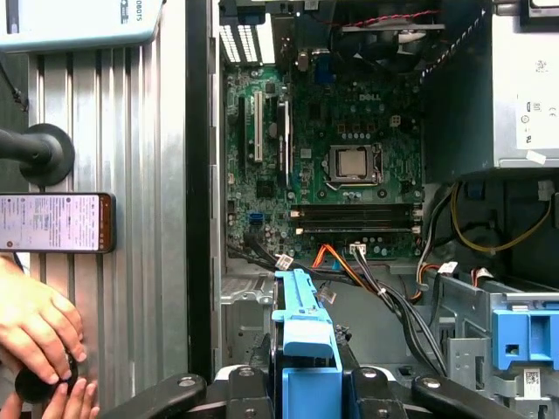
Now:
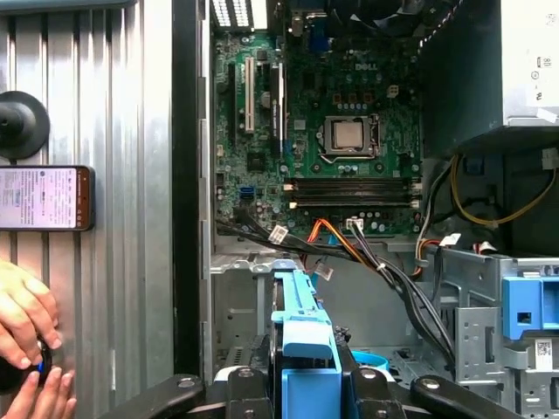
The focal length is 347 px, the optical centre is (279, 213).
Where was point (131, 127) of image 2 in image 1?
[148, 155]
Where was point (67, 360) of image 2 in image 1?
[91, 372]
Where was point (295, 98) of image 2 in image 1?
[302, 127]
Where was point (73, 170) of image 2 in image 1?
[96, 197]
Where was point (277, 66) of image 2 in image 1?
[283, 104]
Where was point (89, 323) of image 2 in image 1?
[111, 337]
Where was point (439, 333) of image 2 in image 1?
[435, 357]
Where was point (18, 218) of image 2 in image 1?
[47, 241]
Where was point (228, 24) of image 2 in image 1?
[238, 59]
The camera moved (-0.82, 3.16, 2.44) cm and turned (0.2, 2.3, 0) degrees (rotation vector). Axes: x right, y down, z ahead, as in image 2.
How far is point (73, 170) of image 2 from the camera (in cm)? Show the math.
Match in image 1: (96, 197)
Lens distortion: small
Without the rotation = (96, 197) rotated by (-0.2, -2.3, 0) degrees = (78, 198)
Disparity in y = 198 − 170 = 28 px
Pixels from centre = 198 − 213 = -15 px
Depth = (focal length × move down − pixels from centre × move ahead) / disparity = (347 × 3.16 − (-15) × 2.44) / 28 = (1096.52 − (-36.6)) / 28 = 1133.12 / 28 = 40.5 cm
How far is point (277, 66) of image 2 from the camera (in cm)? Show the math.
Match in image 1: (283, 104)
Lens distortion: small
Without the rotation = (283, 104) rotated by (-0.2, -2.3, 0) degrees = (269, 105)
Disparity in y = 105 − 66 = 39 px
Pixels from centre = 105 − 213 = -108 px
Depth = (focal length × move down − pixels from centre × move ahead) / disparity = (347 × 3.16 − (-108) × 2.44) / 39 = (1096.52 − (-263.52)) / 39 = 1360.04 / 39 = 34.9 cm
